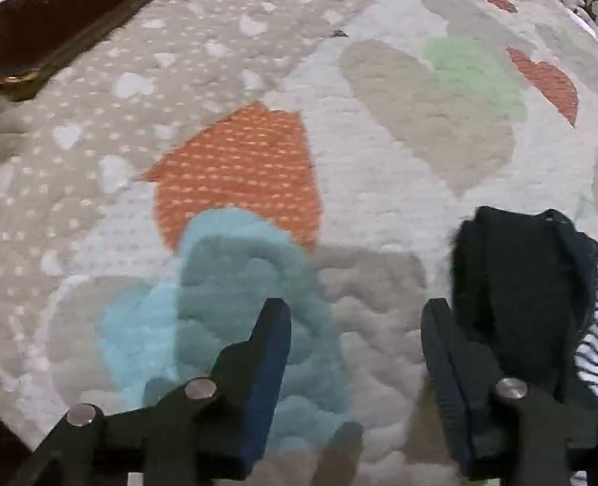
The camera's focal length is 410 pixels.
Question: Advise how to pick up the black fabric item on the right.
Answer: Pinch a fold gently and lift slowly.

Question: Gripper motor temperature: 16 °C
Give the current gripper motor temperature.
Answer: The gripper motor temperature is 16 °C.

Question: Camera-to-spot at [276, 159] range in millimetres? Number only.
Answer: 175

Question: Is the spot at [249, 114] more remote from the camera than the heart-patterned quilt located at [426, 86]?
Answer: No.

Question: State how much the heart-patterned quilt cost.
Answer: Can't tell from the photo.

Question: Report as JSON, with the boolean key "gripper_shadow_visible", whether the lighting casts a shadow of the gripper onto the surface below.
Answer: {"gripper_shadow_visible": true}

